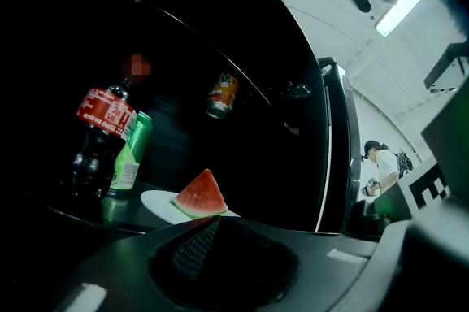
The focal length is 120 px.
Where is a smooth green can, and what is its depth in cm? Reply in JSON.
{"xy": [130, 155], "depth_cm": 14.1}
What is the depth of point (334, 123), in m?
0.18
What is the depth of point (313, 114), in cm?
19.4
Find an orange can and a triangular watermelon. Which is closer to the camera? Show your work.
Orange can: pixel (223, 96), depth ≈ 24.3 cm
Triangular watermelon: pixel (201, 196), depth ≈ 15.5 cm
Depths: 15.5 < 24.3
Closer to the camera: triangular watermelon
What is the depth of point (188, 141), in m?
0.35
